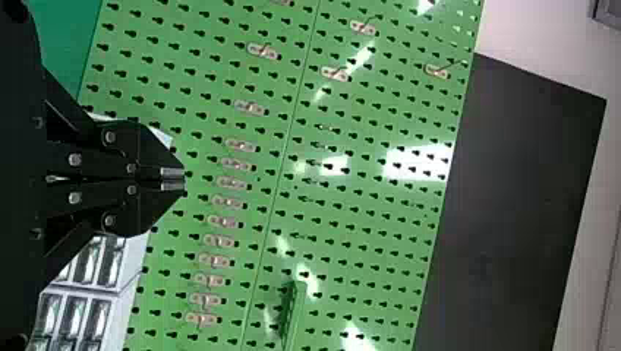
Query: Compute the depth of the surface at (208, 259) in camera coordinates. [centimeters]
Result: It's about 79 centimeters away.
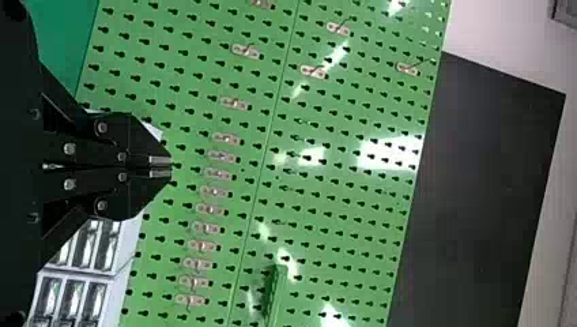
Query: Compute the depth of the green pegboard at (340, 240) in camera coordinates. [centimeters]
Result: It's about 89 centimeters away.
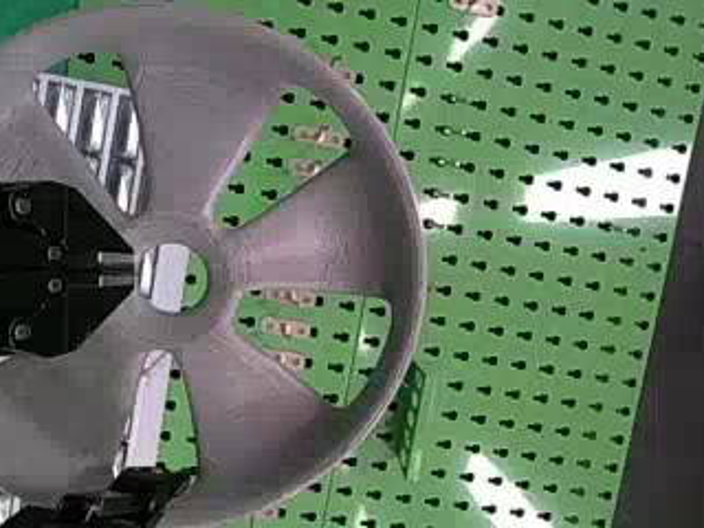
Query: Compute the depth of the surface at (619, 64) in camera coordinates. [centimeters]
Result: It's about 79 centimeters away.
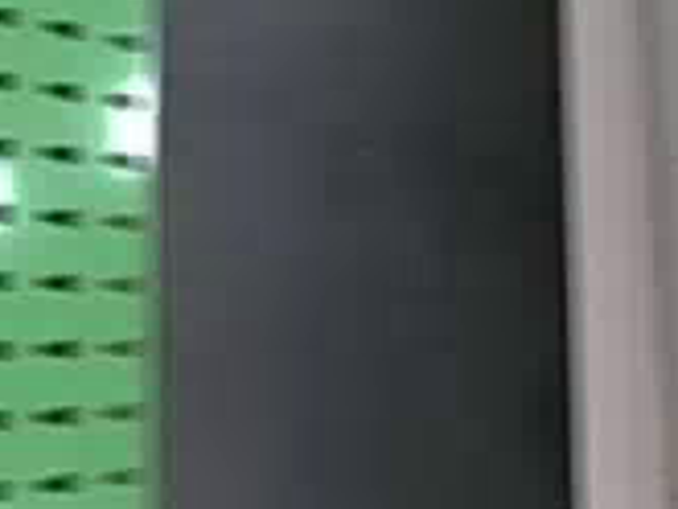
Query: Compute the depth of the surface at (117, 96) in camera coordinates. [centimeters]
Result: It's about 73 centimeters away.
